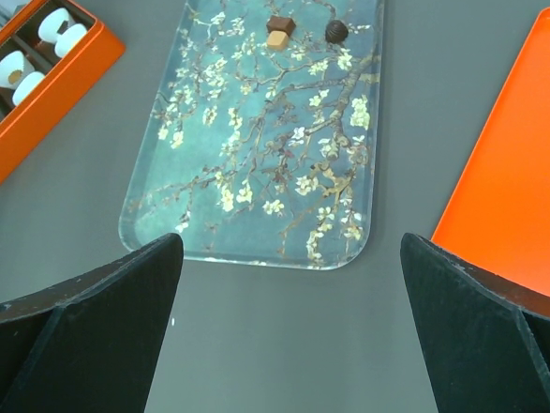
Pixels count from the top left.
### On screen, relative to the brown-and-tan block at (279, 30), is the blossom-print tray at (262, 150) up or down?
Down.

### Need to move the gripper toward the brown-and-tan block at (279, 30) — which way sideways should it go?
Left.

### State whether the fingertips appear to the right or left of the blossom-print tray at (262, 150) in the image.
Right.

